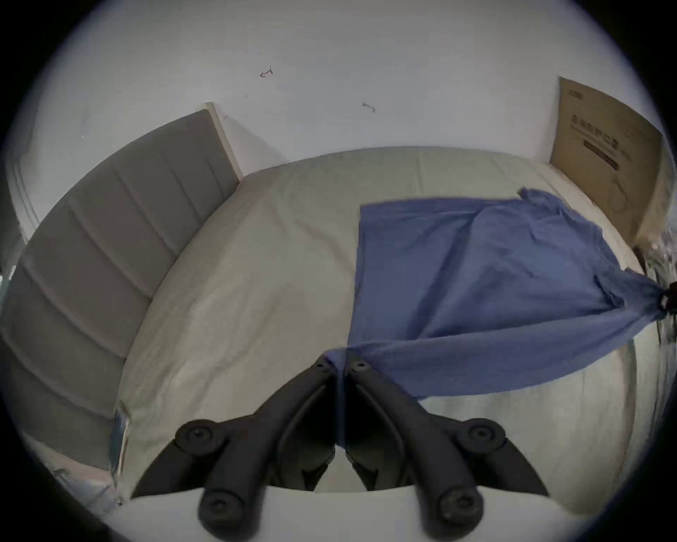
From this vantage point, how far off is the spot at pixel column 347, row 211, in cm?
About 39.3 cm
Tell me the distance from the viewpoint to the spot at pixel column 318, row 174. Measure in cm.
About 56.2 cm
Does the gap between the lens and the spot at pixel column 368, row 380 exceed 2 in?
Yes
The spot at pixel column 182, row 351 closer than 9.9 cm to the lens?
No
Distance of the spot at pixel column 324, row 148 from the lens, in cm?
About 69.1 cm
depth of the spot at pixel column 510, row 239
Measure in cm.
About 24.4 cm
